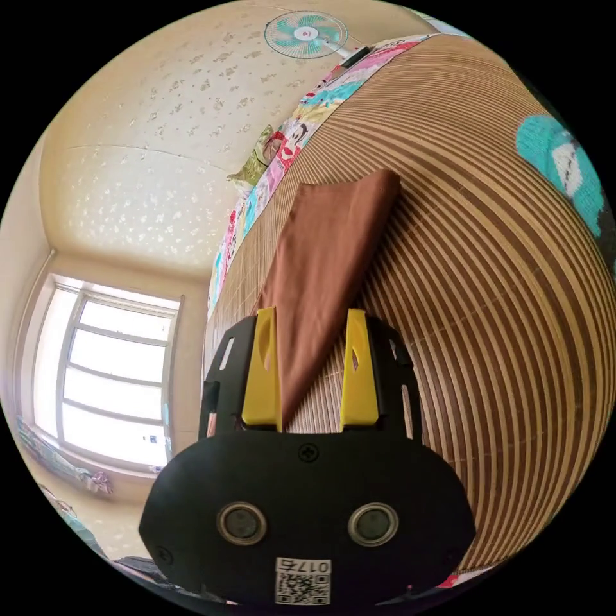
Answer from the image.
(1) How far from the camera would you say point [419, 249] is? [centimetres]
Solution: roughly 12.9 cm
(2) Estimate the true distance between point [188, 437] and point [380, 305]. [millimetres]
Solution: roughly 1919 mm
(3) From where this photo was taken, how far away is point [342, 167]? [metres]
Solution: roughly 0.239 m
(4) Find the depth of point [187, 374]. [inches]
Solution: roughly 57.7 in
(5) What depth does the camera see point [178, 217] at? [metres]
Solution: roughly 1.152 m
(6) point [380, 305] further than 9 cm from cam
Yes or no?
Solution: yes
